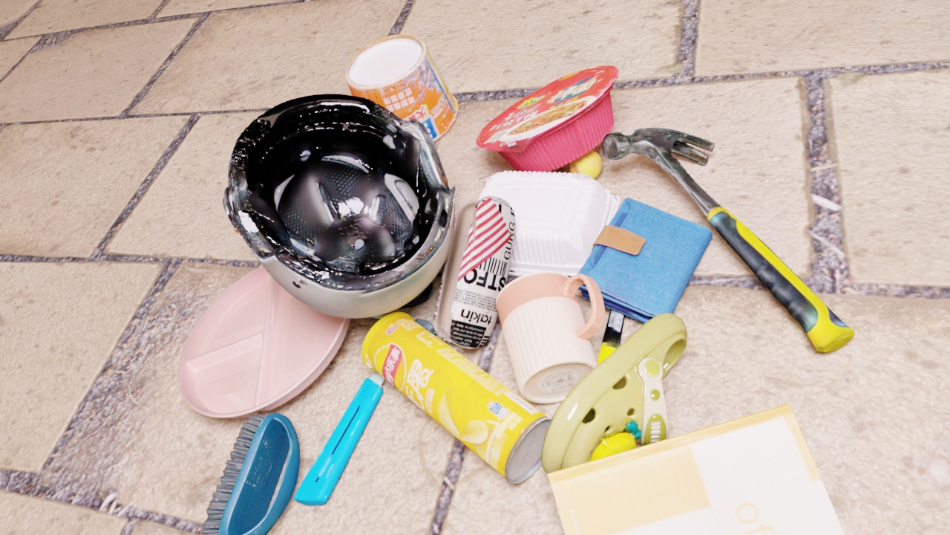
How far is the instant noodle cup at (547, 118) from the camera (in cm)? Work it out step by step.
Edges: (479, 147), (617, 69)
Physical size parallel to the image plane ~ 19.7 cm
Size in the image = sqrt((617 - 479)**2 + (147 - 69)**2) = 159 px
Focal length ~ 680 px
Distance = focal length * physical size / size in the image = 680 * 19.7 / 159 = 84.3 cm
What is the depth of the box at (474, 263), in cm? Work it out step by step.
Edges: (496, 197), (455, 346)
Physical size parallel to the image plane ~ 16.8 cm
Size in the image = sqrt((496 - 455)**2 + (346 - 197)**2) = 155 px
Distance = focal length * physical size / size in the image = 680 * 16.8 / 155 = 73.7 cm
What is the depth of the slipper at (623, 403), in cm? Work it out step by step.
Edges: (541, 465), (687, 336)
Physical size parallel to the image plane ~ 17.3 cm
Size in the image = sqrt((687 - 541)**2 + (465 - 336)**2) = 195 px
Distance = focal length * physical size / size in the image = 680 * 17.3 / 195 = 60.3 cm
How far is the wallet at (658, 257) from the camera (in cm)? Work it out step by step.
Edges: (668, 212), (617, 311)
Physical size parallel to the image plane ~ 11.8 cm
Size in the image = sqrt((668 - 617)**2 + (311 - 212)**2) = 111 px
Distance = focal length * physical size / size in the image = 680 * 11.8 / 111 = 72.3 cm
